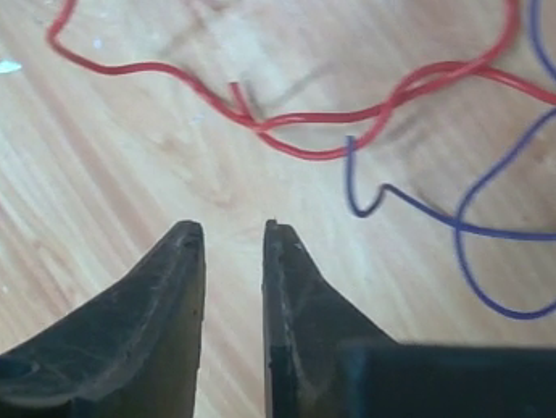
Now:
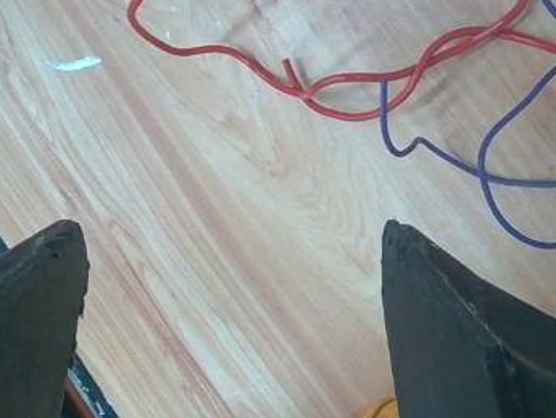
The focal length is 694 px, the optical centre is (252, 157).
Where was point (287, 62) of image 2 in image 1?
[235, 85]
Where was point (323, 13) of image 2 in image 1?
[276, 32]
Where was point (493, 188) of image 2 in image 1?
[465, 238]
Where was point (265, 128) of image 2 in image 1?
[209, 154]
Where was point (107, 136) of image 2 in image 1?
[30, 150]
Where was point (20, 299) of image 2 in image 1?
on the gripper
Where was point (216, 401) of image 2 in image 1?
out of view
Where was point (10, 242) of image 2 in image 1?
out of view
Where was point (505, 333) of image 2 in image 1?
on the gripper
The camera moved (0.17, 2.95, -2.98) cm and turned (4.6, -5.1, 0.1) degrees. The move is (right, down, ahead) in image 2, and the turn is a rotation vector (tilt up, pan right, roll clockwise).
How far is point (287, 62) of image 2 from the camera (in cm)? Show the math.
Same point in image 1: (235, 85)
Lens distortion: small
With the camera's turn undone = (235, 85) rotated by (-4.6, 5.1, -0.1) degrees = (297, 141)
Shift in y = 141 - 62 = 79 px
Pixels from centre = 141 - 157 = -16 px
Depth = (focal length × move down - pixels from centre × move ahead) / shift = (694 × 2.95 - (-16) × (-2.98)) / 79 = (2047.3 - 47.68) / 79 = 1999.62 / 79 = 25.3 cm
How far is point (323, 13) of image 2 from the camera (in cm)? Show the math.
Same point in image 1: (276, 32)
Lens distortion: small
With the camera's turn undone = (276, 32) rotated by (-4.6, 5.1, -0.1) degrees = (337, 88)
Shift in y = 88 - 13 = 75 px
Pixels from centre = 88 - 157 = -69 px
Depth = (focal length × move down - pixels from centre × move ahead) / shift = (694 × 2.95 - (-69) × (-2.98)) / 75 = (2047.3 - 205.62) / 75 = 1841.68 / 75 = 24.6 cm
